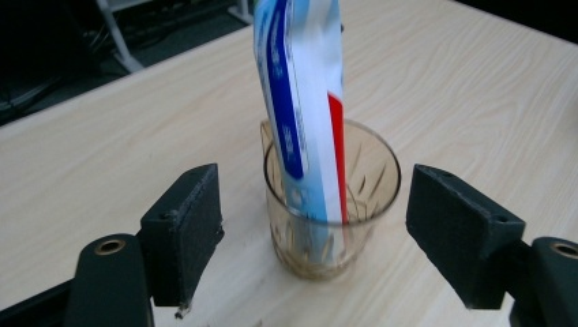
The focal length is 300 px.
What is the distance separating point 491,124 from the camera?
0.344 metres

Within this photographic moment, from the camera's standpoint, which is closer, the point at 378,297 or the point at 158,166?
the point at 378,297

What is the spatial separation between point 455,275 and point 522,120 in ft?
1.212

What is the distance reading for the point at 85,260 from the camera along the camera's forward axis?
0.059 metres

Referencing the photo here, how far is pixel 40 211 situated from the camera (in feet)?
0.847

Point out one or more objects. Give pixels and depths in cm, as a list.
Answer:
- tumbler (311, 250): 18.5 cm

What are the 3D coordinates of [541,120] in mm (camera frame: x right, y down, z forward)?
(303, -52, 352)

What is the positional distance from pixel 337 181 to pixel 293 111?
46 mm

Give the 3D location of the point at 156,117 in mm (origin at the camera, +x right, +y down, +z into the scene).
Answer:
(-151, -52, 335)

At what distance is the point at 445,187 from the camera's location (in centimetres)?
8.2

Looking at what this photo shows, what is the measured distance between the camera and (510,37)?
47.1cm

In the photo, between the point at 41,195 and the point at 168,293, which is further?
the point at 41,195

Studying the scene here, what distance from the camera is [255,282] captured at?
8.82 inches

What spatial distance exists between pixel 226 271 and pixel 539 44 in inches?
22.28

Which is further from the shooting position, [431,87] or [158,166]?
[431,87]

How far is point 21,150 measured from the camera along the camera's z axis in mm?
301

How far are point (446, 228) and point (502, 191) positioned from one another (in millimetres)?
260

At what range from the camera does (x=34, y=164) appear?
11.44 inches
